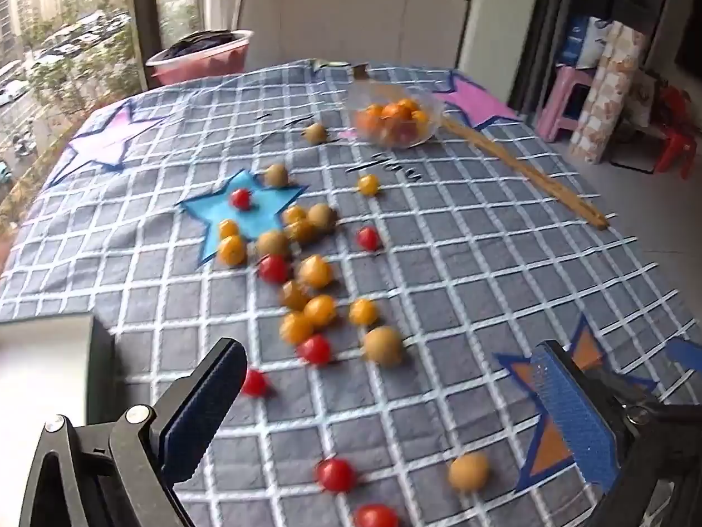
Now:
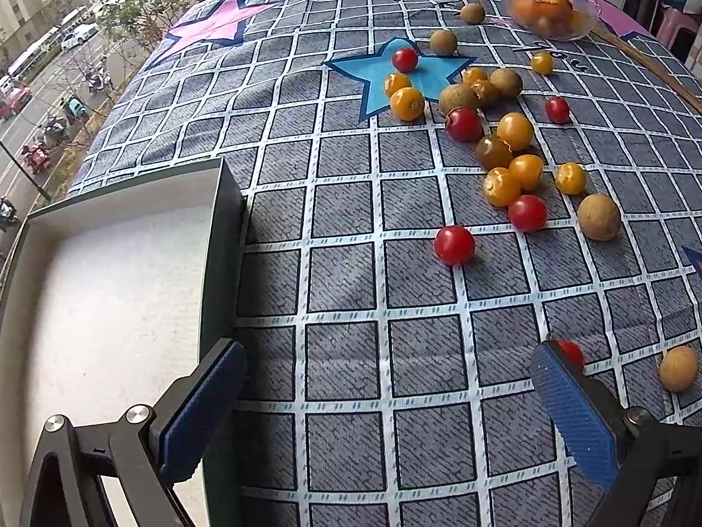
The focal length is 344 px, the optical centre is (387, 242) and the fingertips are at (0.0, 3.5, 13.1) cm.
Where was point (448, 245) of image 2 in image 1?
[246, 383]
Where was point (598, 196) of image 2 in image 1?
[381, 330]
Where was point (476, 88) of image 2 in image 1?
[288, 231]
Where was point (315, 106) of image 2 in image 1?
[166, 250]
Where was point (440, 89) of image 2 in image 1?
[264, 230]
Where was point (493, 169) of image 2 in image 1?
[291, 312]
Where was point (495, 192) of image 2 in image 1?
[288, 335]
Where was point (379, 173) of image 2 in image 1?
[206, 317]
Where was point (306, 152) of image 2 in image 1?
[156, 297]
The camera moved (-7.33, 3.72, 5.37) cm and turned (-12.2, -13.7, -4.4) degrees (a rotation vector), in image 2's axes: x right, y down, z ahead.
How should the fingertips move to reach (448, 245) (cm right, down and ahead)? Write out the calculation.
Match in image 1: (246, 383)
Lens distortion: too large to triangulate
Estimated depth ~ 16.4 cm
Right of the camera = (x - centre x) * depth / focal length = (448 - 387) * 16.4 / 344 = 2.9 cm
Down from the camera = (y - centre y) * depth / focal length = (245 - 242) * 16.4 / 344 = 0.1 cm
From the fingertips = (right, down, depth) - fingertips = (2.9, 0.1, 16.4) - (0.0, 3.5, 13.1) = (2.9, -3.4, 3.3) cm
Between the fingers? no
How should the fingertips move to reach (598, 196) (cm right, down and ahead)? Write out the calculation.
Match in image 1: (381, 330)
Lens distortion: too large to triangulate
Estimated depth ~ 16.6 cm
Right of the camera ~ 11.9 cm
Down from the camera ~ -2.6 cm
From the fingertips = (right, down, depth) - fingertips = (11.9, -2.6, 16.6) - (0.0, 3.5, 13.1) = (11.9, -6.1, 3.5) cm
Between the fingers? no
